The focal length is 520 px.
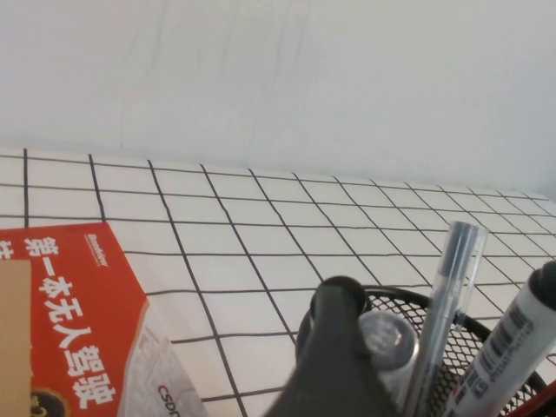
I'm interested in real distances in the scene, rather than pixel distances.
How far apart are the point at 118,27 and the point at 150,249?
167mm

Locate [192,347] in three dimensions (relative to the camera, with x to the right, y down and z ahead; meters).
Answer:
(-0.043, 0.071, 0.284)

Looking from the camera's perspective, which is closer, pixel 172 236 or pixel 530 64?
pixel 172 236

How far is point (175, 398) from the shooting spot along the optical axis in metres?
0.233

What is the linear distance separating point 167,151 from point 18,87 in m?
0.127

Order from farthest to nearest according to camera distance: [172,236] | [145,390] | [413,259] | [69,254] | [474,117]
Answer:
[474,117], [413,259], [172,236], [69,254], [145,390]

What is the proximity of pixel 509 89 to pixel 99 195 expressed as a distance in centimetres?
44.2

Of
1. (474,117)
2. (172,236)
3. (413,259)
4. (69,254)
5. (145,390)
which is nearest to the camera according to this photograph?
(145,390)

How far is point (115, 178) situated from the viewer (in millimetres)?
415

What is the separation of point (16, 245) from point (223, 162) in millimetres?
239

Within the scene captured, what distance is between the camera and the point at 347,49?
477 millimetres

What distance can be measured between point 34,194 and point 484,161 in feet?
1.613

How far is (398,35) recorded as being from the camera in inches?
19.20

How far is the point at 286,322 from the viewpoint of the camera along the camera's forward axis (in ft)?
1.078

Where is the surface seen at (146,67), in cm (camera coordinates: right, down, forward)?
(-9.9, -11.6, 41.5)

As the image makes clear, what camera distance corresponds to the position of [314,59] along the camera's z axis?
470 millimetres

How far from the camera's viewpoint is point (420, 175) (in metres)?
0.610

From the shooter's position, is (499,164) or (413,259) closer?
(413,259)

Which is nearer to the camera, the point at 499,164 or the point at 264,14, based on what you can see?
the point at 264,14

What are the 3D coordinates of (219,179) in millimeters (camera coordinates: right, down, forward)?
(-48, -32, 473)

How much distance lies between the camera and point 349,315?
0.311ft

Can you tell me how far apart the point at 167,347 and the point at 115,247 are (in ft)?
0.264

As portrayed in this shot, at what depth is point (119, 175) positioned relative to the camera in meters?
0.420
